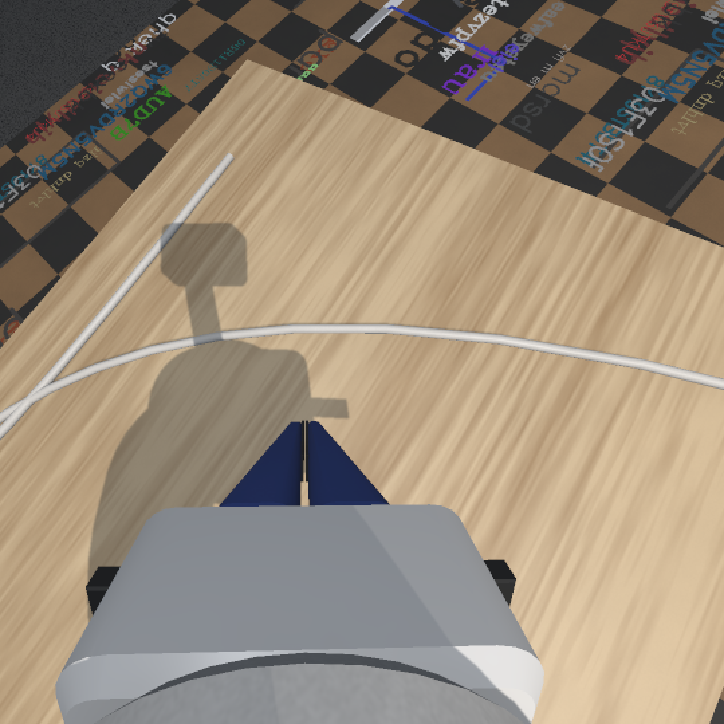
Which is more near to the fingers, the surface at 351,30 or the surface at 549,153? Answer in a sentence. It's the surface at 549,153 that's closer.
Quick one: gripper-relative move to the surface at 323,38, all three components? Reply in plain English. 16 mm to the right, 218 mm up and 207 mm forward in the gripper frame.
